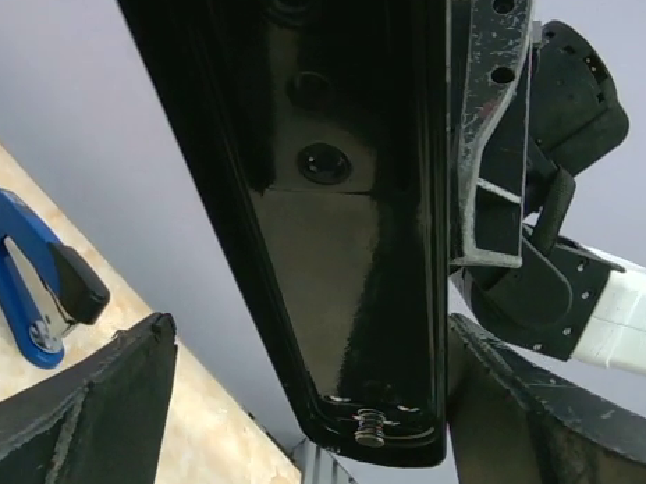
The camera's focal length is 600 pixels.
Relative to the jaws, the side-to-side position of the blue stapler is 183 mm to the left.
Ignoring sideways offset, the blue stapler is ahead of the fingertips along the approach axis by 174 mm.
